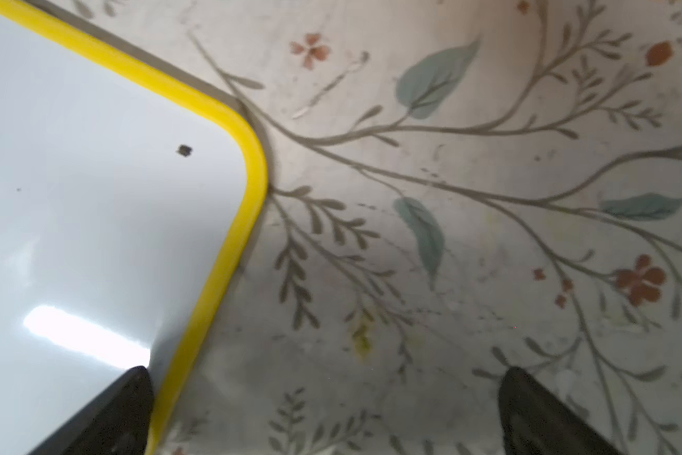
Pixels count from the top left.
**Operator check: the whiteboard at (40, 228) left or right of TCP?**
left

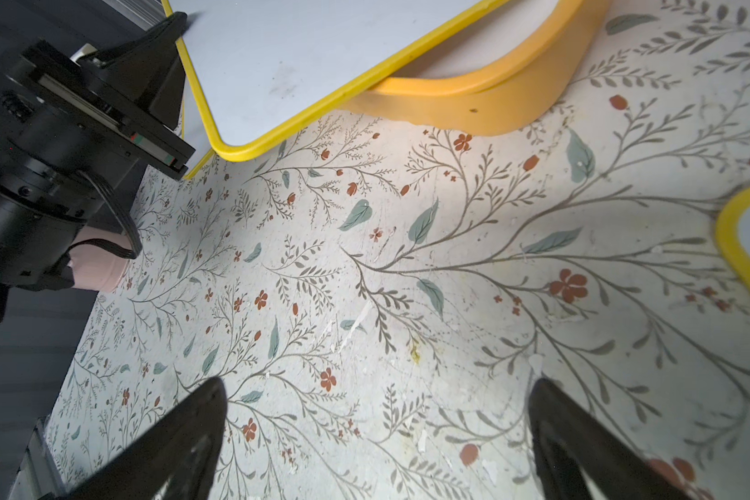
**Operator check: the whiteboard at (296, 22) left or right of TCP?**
left

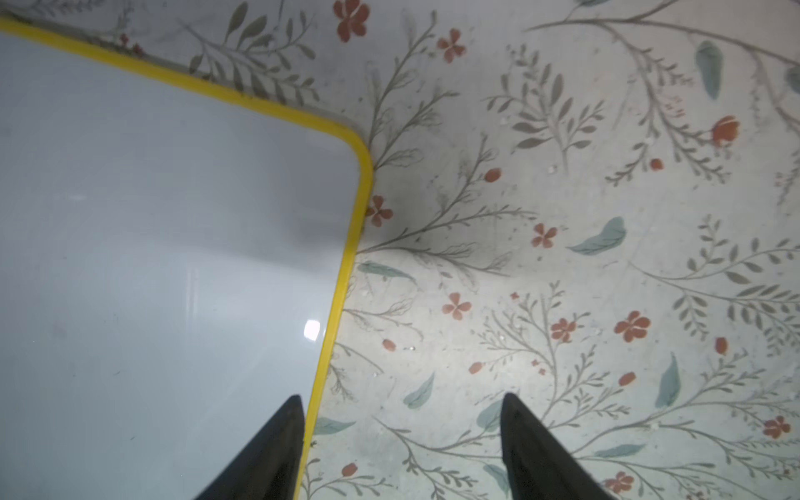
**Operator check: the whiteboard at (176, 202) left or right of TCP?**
left

